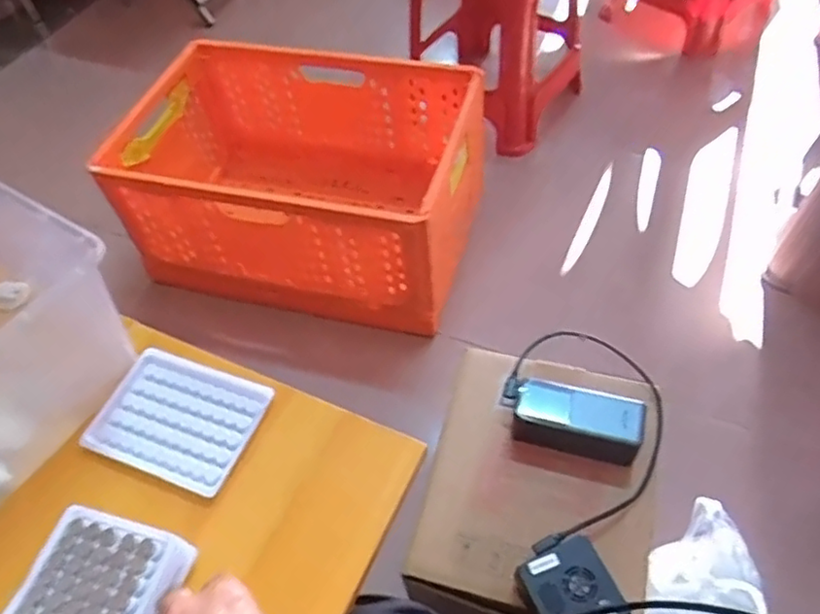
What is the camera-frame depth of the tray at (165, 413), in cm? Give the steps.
Edge pixels: (113, 392), (245, 447)
True size parallel to the image plane ≈ 12.0 cm
Size in the image = √((245 − 113)² + (447 − 392)²) = 143 px
Focal length ≈ 650 px
Distance = focal length × true size ÷ size in the image = 650 × 12.0 ÷ 143 = 54.5 cm
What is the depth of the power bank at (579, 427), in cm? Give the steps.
Edge pixels: (513, 406), (644, 436)
True size parallel to the image plane ≈ 14.2 cm
Size in the image = √((644 − 513)² + (436 − 406)²) = 134 px
Distance = focal length × true size ÷ size in the image = 650 × 14.2 ÷ 134 = 68.9 cm
